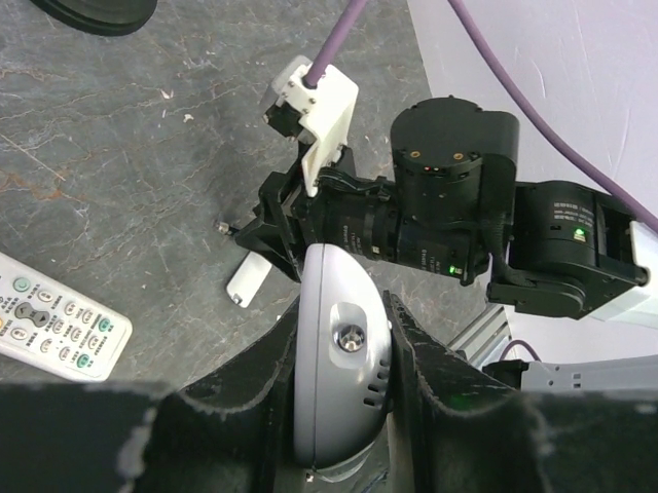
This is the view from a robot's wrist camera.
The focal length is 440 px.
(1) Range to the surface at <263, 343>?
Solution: About 10 cm from the camera.
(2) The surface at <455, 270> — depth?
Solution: 29 cm from the camera.
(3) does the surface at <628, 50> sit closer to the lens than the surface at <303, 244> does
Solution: nope
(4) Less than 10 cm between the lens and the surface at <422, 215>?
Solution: nope
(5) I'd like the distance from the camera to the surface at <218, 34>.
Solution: It's roughly 44 cm from the lens.
